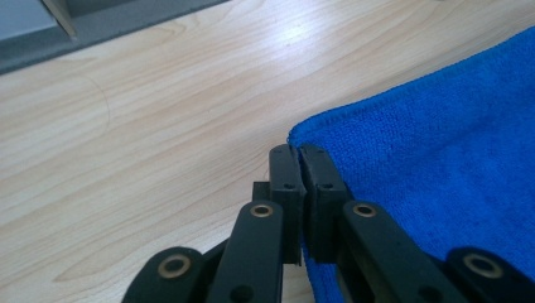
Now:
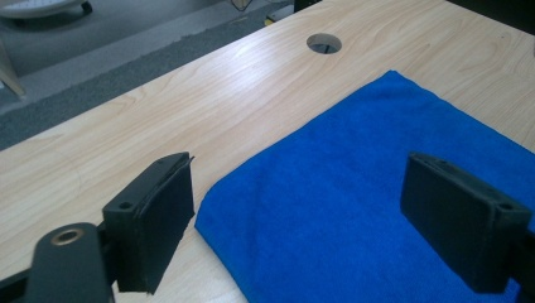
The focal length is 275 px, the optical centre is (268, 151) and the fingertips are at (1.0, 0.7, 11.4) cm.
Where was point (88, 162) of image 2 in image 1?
[122, 94]
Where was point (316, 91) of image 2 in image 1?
[421, 44]
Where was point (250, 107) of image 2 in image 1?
[331, 54]
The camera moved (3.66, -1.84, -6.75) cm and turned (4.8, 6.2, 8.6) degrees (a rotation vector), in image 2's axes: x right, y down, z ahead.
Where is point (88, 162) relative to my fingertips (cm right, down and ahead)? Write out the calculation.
Match in image 1: (122, 94)
Lens distortion: small
With the camera's turn undone = (122, 94) rotated by (-4.8, -6.2, -8.6) degrees = (78, 140)
Disparity in y = 140 − 162 = -22 px
Pixels from centre = 140 − 151 = -11 px
Depth = (focal length × move down − pixels from centre × move ahead) / disparity = (275 × (-1.84) − (-11) × (-6.75)) / (-22) = (-506 − 74.25) / (-22) = -580.25 / (-22) = 26.4 cm
Right of the camera = (x − centre x) × depth / focal length = (88 − 268) × 26.4 / 275 = -17.3 cm
Down from the camera = (y − centre y) × depth / focal length = (162 − 151) × 26.4 / 275 = 1.1 cm
From the fingertips = (right, down, depth) − fingertips = (-17.3, 1.1, 26.4) − (1.0, 0.7, 11.4) = (-18.3, 0.4, 15.0) cm
Would the fingertips close on that exact spot? no
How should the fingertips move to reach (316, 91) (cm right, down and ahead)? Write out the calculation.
Match in image 1: (421, 44)
Lens distortion: small
With the camera's turn undone = (421, 44) rotated by (-4.8, -6.2, -8.6) degrees = (366, 56)
Disparity in x = 366 − 316 = 50 px
Pixels from centre = 366 − 268 = 98 px
Depth = (focal length × move right − pixels from centre × move ahead) / disparity = (275 × 3.66 − 98 × (-6.75)) / 50 = (1006.5 − (-661.5)) / 50 = 1668 / 50 = 33.4 cm
Right of the camera = (x − centre x) × depth / focal length = (316 − 268) × 33.4 / 275 = 5.8 cm
Down from the camera = (y − centre y) × depth / focal length = (91 − 151) × 33.4 / 275 = -7.3 cm
From the fingertips = (right, down, depth) − fingertips = (5.8, -7.3, 33.4) − (1.0, 0.7, 11.4) = (4.8, -8.0, 22.0) cm
Would the fingertips close on that exact spot? no
